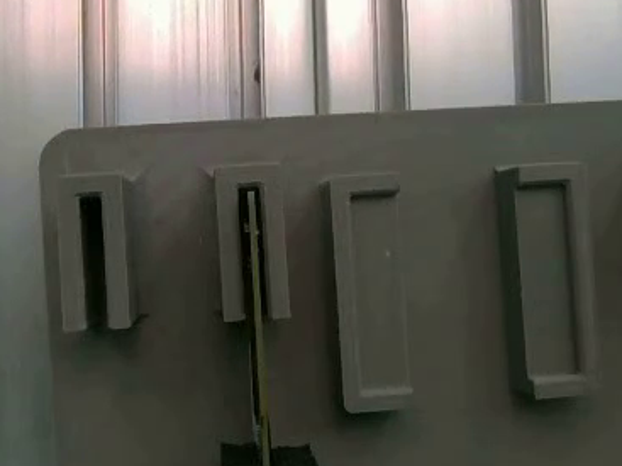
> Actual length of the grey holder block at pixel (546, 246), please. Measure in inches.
2.3 inches.
